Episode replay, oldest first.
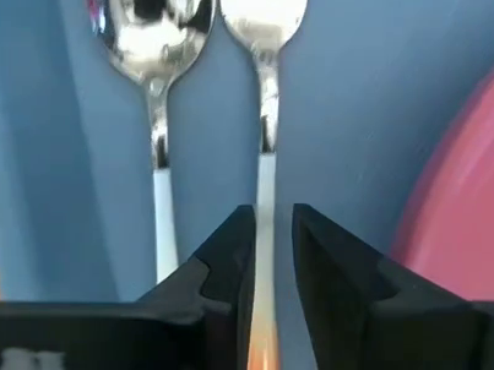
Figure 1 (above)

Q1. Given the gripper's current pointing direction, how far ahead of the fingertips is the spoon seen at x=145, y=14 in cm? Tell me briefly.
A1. Around 1.1 cm to go.

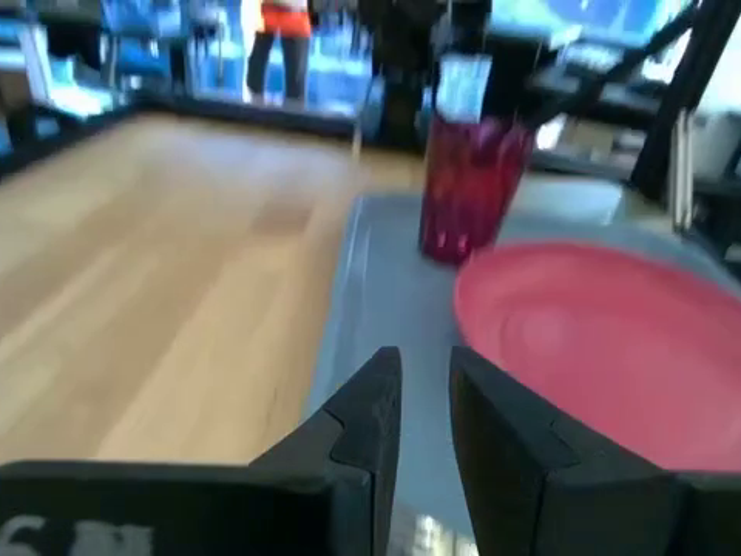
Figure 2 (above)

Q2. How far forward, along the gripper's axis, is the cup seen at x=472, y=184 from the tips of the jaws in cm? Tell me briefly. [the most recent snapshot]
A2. Approx. 30.3 cm.

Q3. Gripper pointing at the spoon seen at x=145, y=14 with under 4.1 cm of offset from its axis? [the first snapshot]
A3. no

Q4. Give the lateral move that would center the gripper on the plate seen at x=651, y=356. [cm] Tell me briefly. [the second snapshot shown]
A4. It's 18.4 cm right.

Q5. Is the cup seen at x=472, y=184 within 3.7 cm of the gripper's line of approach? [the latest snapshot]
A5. no

